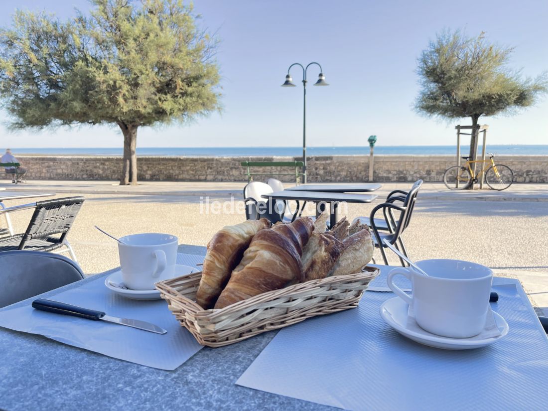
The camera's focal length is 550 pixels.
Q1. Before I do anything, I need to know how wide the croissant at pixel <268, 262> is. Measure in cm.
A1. 6.6 centimetres.

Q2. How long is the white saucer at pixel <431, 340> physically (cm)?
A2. 13.8 centimetres.

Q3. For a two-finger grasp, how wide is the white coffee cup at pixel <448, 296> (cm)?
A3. 8.5 centimetres.

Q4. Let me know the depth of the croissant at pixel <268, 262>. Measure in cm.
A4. 62.1 centimetres.

